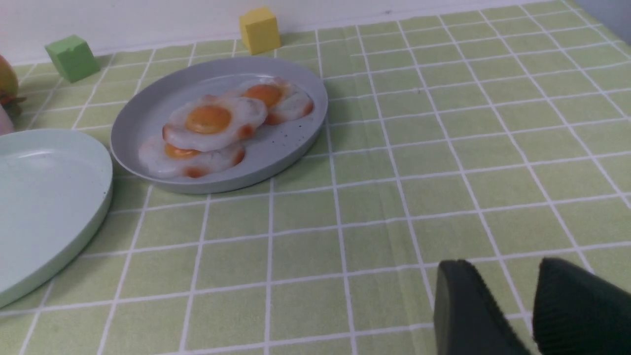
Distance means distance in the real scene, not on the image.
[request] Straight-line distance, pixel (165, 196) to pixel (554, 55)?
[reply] Around 0.384 metres
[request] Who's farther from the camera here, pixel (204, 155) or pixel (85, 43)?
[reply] Pixel (85, 43)
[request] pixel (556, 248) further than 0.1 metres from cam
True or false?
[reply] True
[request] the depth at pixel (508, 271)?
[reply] Around 0.265 metres
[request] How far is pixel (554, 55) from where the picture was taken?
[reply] Around 0.439 metres
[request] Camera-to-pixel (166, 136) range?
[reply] Around 0.364 metres
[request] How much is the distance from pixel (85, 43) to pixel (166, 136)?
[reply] Around 0.213 metres
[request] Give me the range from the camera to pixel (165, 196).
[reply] Around 0.344 metres
